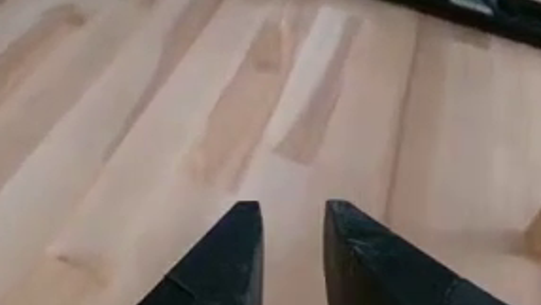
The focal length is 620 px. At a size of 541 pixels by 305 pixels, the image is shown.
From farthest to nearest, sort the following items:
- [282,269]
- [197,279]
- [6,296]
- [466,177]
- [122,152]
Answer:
1. [466,177]
2. [122,152]
3. [282,269]
4. [6,296]
5. [197,279]

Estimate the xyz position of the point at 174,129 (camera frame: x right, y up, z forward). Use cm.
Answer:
(-6.9, 1.7, 44.1)

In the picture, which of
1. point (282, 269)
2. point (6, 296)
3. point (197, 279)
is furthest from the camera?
point (282, 269)

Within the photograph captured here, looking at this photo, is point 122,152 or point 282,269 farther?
point 122,152

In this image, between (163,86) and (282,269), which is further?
(163,86)

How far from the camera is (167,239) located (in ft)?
1.211

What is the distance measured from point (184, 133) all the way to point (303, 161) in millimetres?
88

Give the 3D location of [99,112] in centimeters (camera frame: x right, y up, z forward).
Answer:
(-12.3, 2.9, 43.7)

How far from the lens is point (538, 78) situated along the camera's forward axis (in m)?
0.598

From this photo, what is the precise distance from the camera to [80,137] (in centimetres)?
41.6

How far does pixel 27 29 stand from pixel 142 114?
0.136 metres

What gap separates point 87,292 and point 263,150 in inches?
6.54

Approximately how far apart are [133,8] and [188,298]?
51.2 centimetres

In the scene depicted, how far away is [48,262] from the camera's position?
34.0 cm

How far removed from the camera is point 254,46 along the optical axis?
1.774 ft

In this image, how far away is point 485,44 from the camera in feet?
2.054

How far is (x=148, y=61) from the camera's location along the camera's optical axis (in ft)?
1.616

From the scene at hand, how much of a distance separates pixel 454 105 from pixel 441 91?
19mm

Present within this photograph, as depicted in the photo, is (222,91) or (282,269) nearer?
(282,269)

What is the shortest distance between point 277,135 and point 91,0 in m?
0.221

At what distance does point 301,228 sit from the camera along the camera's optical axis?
0.399 m

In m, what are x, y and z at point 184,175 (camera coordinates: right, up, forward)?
(-0.058, -0.015, 0.411)

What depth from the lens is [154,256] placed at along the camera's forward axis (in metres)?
0.359
